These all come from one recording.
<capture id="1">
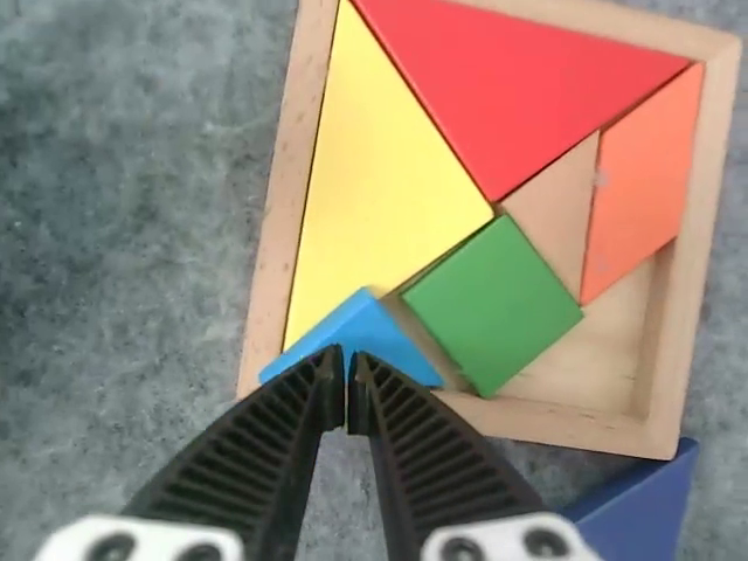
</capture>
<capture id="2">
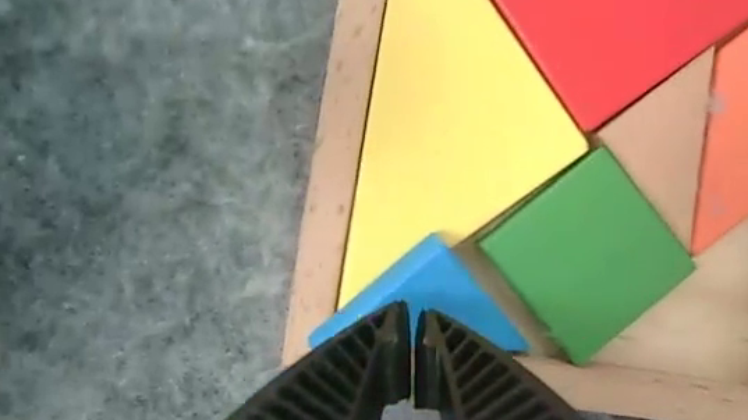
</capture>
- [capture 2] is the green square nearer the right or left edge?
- right
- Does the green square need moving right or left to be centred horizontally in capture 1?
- left
